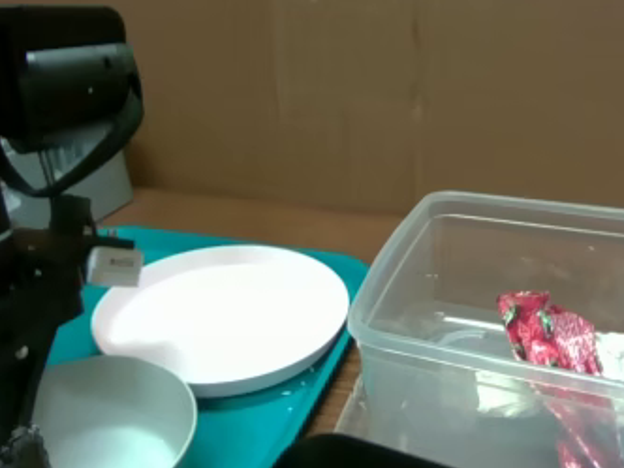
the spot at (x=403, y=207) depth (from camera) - 25.4 in
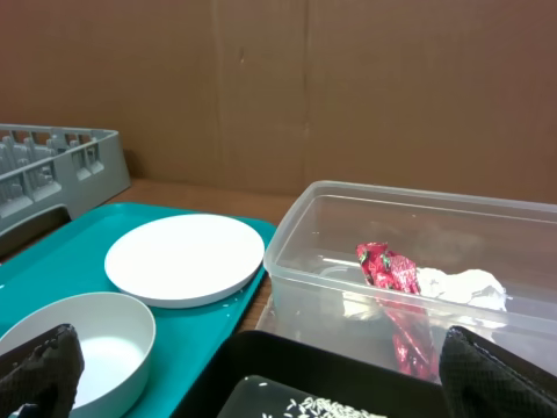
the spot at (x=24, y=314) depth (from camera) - 14.7 in
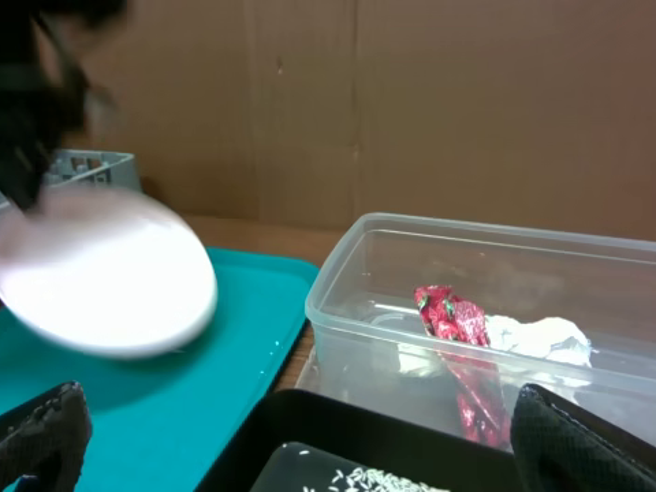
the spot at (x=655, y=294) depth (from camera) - 15.1 in
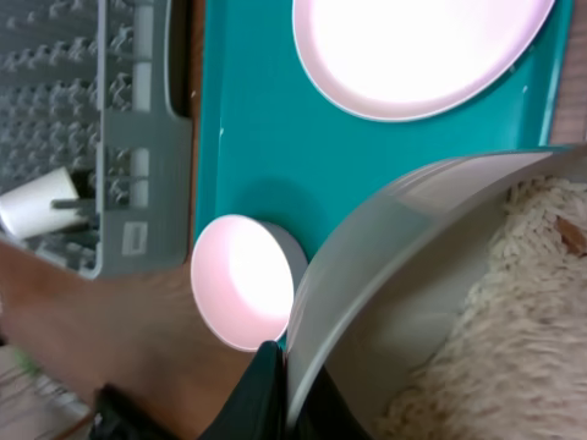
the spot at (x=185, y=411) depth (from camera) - 19.1 in
